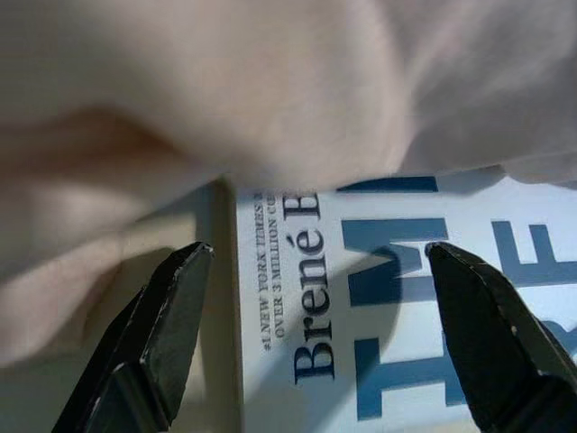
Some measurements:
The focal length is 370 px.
Find the depth of point (x=449, y=96). Measure in cm. Format: JSON

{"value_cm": 8.5}

How far do you reckon point (x=501, y=212) is from point (x=498, y=331) (cm)? Format: JSON

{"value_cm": 7.0}

Looking at this photo, what's the depth of point (x=442, y=317) (cm)? Format: JSON

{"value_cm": 10.2}

Between point (x=372, y=381) and point (x=442, y=317), how far is it (cm)? Format: JSON

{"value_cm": 2.8}

